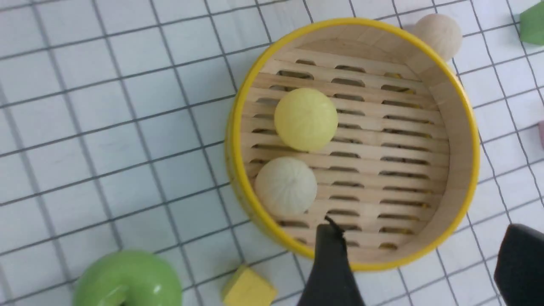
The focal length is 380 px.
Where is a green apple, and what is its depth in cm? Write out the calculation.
Pixel: (131, 279)
Edges: (80, 278), (177, 278)
Apparent span = 177 - 80 = 97 px
Real span ~ 6.8 cm
Depth = focal length * real span / apparent span = 380 * 6.8 / 97 = 26.6 cm
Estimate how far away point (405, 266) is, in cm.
39.1
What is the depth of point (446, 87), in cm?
35.2
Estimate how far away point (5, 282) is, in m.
0.323
